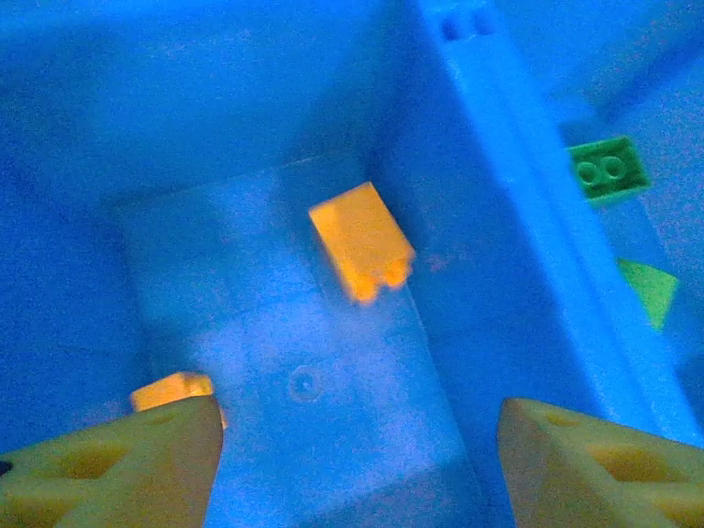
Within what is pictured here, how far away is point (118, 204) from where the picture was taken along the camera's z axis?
201 mm

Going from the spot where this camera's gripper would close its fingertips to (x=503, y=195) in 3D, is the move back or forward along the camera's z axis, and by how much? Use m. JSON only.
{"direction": "forward", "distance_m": 0.026}

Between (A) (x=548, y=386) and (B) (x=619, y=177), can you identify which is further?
(B) (x=619, y=177)

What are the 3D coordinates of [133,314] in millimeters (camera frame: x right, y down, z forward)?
(-96, 22, 187)

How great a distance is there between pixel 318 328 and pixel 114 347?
87mm

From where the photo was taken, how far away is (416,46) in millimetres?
139

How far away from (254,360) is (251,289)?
34mm

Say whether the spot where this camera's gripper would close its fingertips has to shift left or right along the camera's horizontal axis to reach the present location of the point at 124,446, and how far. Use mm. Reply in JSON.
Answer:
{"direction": "left", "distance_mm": 39}

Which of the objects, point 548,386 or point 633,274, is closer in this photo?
point 548,386

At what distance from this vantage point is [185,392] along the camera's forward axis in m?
0.165

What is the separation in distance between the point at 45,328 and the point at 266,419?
0.104 metres

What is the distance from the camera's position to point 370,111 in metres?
0.188

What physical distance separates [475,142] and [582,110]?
168 millimetres

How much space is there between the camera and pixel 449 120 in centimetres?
13.6

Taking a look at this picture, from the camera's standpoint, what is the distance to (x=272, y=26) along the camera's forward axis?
136 millimetres

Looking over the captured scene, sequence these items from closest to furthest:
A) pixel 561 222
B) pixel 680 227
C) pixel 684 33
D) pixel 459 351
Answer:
pixel 561 222
pixel 459 351
pixel 684 33
pixel 680 227

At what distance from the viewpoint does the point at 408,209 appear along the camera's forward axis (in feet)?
0.620

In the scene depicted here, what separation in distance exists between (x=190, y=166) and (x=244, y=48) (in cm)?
7.3

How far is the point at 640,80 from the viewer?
226 mm

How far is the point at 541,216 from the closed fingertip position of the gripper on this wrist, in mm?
72

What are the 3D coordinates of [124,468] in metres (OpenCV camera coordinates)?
(-0.033, 0.030, 0.062)

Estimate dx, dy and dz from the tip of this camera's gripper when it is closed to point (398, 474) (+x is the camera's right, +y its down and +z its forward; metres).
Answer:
(0.020, 0.062, 0.102)

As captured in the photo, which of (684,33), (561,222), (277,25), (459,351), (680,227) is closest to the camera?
(561,222)

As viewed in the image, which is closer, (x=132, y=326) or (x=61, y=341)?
(x=61, y=341)

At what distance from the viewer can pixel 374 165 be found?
0.214 metres

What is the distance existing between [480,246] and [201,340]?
0.436 feet

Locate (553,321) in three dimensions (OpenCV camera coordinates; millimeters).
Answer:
(54, 16, 113)
